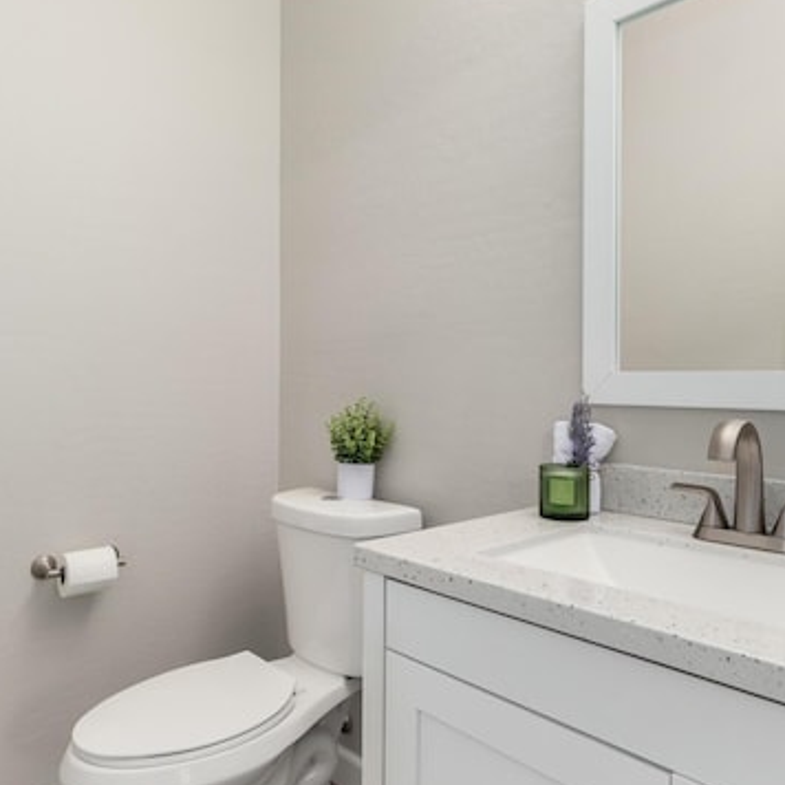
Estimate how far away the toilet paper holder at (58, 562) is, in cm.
154.9
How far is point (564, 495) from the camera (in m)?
1.15
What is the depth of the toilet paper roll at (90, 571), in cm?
154.8
